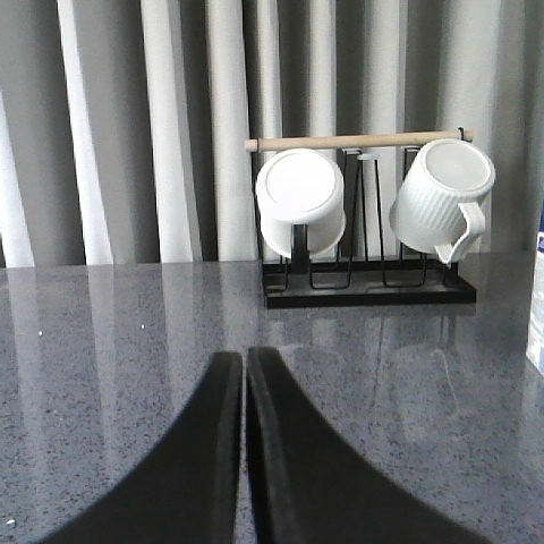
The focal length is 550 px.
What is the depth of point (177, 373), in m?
0.46
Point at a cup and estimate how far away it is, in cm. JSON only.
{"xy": [434, 215], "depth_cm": 54.5}
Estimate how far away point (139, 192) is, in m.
0.79
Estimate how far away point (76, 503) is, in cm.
31.3
